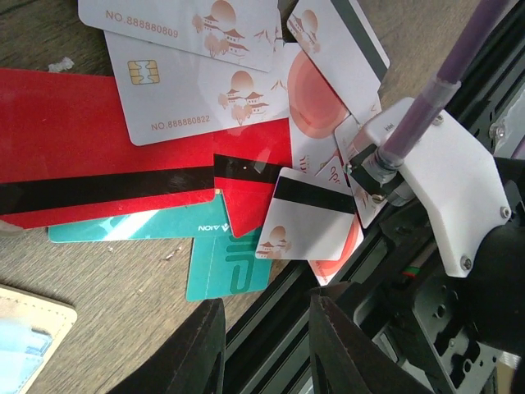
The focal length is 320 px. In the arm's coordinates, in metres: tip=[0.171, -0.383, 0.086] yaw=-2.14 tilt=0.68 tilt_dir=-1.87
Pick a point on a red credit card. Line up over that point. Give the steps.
Red credit card: pixel (71, 166)
Going straight down, the gripper lands at: (169, 241)
Gap right in the picture ≈ -0.035 m
Gap up in the picture ≈ 0.040 m
Picture right, in the arm's axes = (cos(yaw), sin(yaw)) = (cos(-2.14), sin(-2.14)) = (-0.539, -0.842)
Picture up, in the arm's axes = (-sin(yaw), cos(yaw)) = (0.842, -0.539)
Move = gap right × picture right + gap up × picture up = -0.035 × (-0.539, -0.842) + 0.040 × (0.842, -0.539) = (0.053, 0.008) m
Target = tip + move = (0.171, -0.383) + (0.053, 0.008) = (0.224, -0.375) m
Distance to move = √(0.053² + 0.008²) = 0.054 m
Lined up already (within 0.02 m)? 0.054 ≥ 0.02, so no
